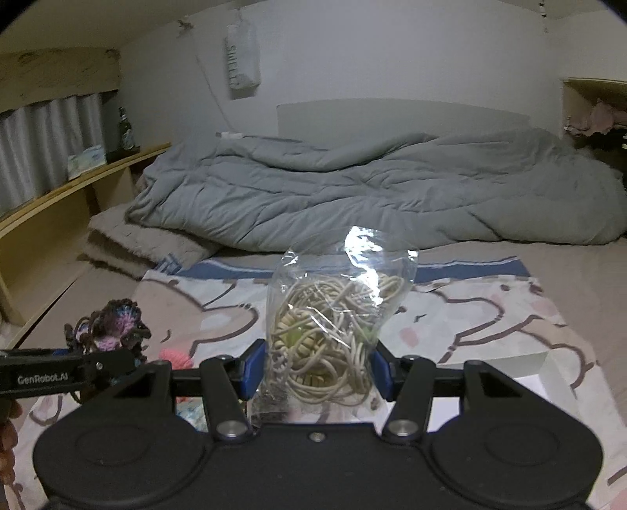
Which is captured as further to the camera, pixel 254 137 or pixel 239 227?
pixel 254 137

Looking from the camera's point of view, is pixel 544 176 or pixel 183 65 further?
pixel 183 65

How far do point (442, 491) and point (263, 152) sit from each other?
1083mm

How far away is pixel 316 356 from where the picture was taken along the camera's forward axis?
118mm

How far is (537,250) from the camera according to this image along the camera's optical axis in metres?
0.674

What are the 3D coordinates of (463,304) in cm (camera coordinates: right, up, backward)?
(28.5, -6.3, -52.5)

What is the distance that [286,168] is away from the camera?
39.53 inches

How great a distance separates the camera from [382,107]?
1.060 metres

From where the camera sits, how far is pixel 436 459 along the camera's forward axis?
44 millimetres

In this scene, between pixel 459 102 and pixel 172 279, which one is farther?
pixel 459 102

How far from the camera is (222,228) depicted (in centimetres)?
76.9

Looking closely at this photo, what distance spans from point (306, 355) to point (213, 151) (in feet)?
3.389

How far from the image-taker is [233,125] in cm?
117.2

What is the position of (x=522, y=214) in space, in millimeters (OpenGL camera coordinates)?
(610, 176, -713)

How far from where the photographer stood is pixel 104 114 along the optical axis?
106.5 cm

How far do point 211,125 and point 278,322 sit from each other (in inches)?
53.35

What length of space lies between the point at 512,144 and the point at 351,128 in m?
0.675

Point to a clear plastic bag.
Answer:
[333,314]
